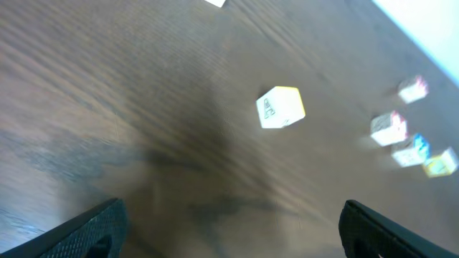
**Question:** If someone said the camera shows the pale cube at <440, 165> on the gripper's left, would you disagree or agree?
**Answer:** disagree

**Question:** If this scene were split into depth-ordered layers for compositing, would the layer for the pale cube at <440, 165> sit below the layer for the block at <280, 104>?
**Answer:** yes

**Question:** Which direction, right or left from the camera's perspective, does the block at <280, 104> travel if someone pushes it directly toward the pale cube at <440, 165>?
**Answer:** right

